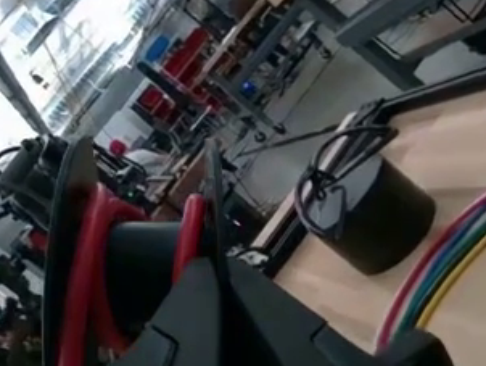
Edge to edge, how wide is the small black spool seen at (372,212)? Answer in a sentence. I'd put it at 9.7 cm.
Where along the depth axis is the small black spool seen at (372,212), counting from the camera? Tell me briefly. Around 48.9 cm.
